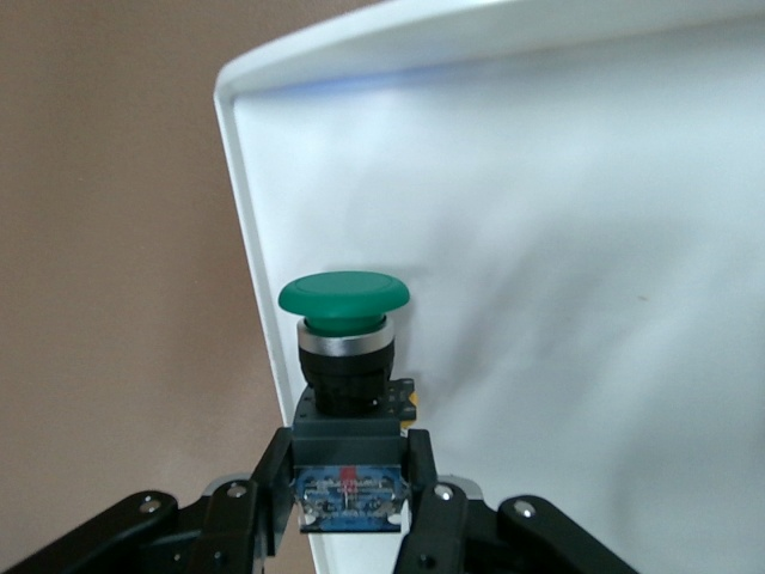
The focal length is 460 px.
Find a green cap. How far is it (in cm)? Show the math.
Position in the image: (341, 304)
Endpoints: (279, 304), (404, 304)
Span in the image = 404 - 279 = 125 px
Physical span ≈ 3.7 cm
Depth = focal length * physical span / span in the image = 460 * 3.7 / 125 = 13.6 cm
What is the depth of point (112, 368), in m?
0.277
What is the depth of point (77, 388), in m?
0.286
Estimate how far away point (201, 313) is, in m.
0.257
